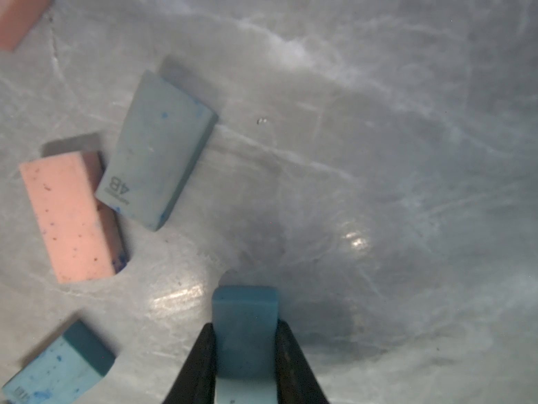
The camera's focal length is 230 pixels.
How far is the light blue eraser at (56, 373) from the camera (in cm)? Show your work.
Actual size ≈ 2.4 cm
Edges: (40, 354), (78, 397)
Size in the image = √((78 − 40)² + (397 − 354)²) = 57 px
Depth = focal length × actual size / size in the image = 230 × 2.4 / 57 = 9.7 cm
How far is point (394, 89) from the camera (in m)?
0.078
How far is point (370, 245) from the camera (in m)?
0.089
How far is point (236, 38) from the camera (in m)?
0.078
